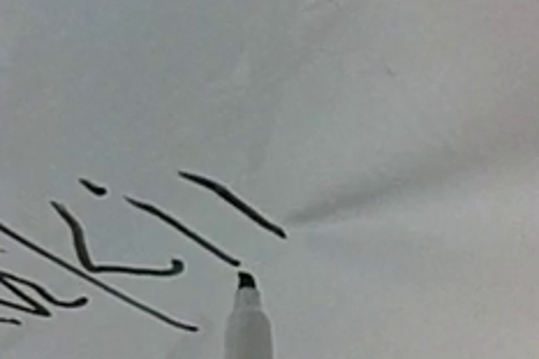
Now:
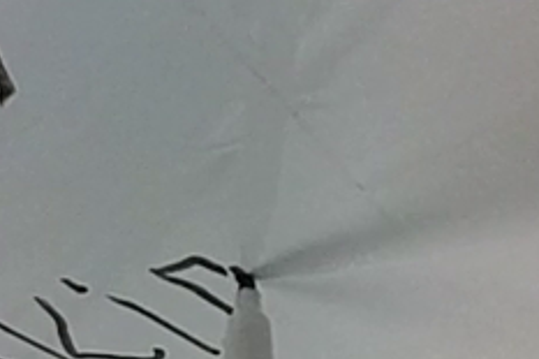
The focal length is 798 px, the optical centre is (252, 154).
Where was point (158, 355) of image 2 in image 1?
[176, 267]
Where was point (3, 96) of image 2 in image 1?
out of view
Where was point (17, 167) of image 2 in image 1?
[38, 52]
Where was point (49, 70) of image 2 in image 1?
out of view
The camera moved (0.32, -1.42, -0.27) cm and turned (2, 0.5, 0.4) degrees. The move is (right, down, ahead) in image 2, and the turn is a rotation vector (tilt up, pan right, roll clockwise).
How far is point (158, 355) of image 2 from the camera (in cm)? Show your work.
In image 1: (176, 267)
Lens distortion: too large to triangulate
Depth: about 17.3 cm
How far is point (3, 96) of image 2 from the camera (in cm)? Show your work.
In image 1: out of view, so can't triangulate
Depth: about 11.6 cm
